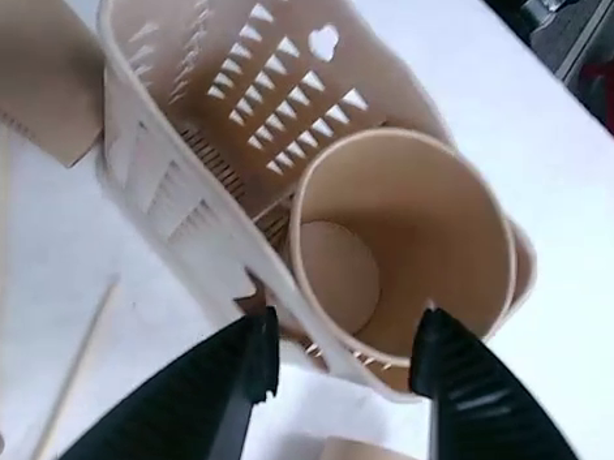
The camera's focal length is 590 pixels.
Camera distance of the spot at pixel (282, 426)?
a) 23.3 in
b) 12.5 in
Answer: b) 12.5 in
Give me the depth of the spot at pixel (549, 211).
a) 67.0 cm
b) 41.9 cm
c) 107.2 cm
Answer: b) 41.9 cm
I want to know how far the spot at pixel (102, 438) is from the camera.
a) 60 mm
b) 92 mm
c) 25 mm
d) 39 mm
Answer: b) 92 mm
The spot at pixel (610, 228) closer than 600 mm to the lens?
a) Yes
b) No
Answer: a) Yes
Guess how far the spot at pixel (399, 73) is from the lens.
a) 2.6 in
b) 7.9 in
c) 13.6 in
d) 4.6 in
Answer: b) 7.9 in
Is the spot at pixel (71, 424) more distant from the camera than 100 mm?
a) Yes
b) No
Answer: a) Yes
